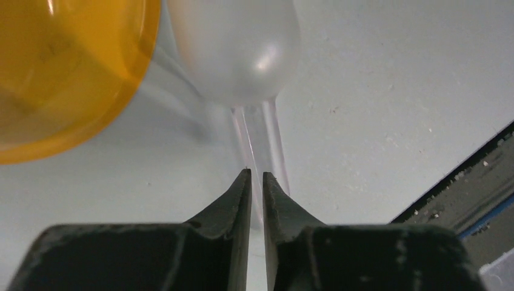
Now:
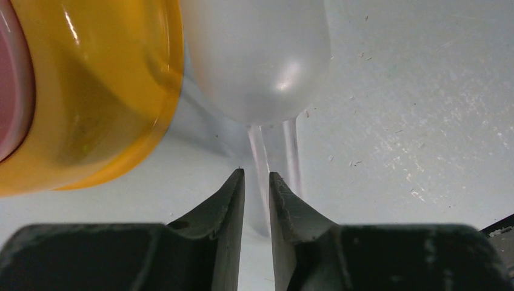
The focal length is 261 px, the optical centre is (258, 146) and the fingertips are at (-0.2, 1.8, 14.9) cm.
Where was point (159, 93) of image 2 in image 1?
[131, 49]
